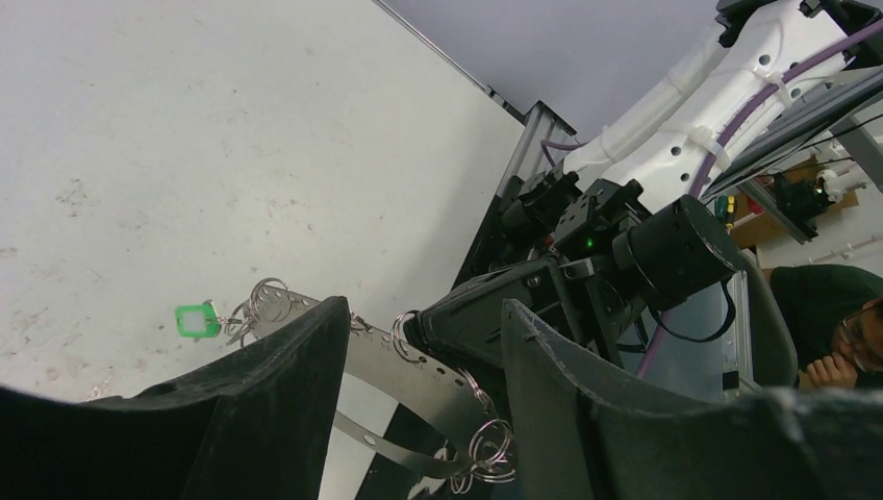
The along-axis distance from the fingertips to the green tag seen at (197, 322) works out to 120mm.
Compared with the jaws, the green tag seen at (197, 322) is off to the left.
